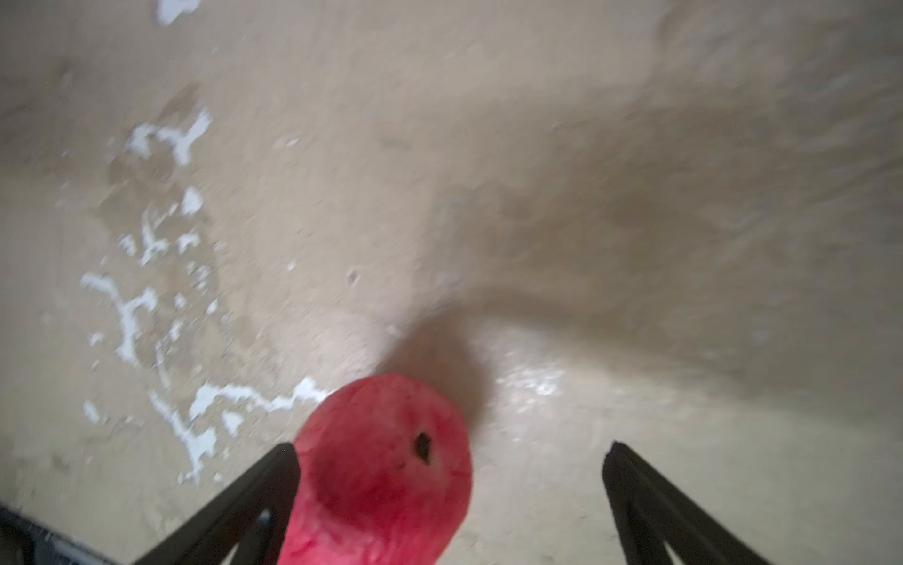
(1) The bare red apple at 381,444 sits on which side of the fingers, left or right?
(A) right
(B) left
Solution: B
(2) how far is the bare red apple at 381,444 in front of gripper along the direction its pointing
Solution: 1.1 cm
